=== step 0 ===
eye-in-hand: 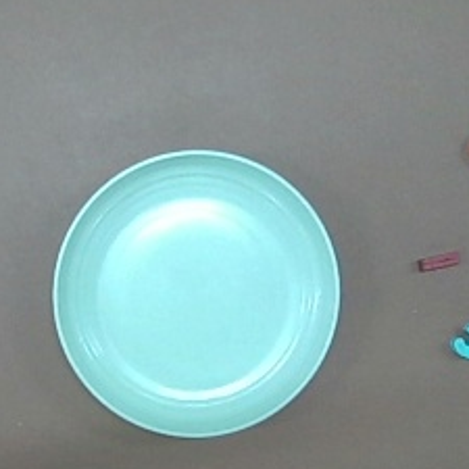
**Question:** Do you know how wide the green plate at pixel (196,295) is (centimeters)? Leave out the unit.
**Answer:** 19.8

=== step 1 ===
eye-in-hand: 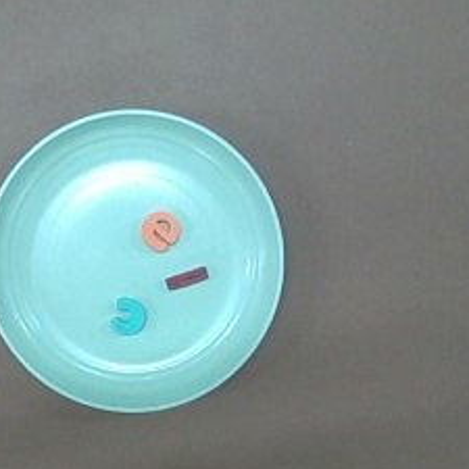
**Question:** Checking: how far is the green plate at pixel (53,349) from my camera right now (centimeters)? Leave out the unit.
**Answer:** 55.1

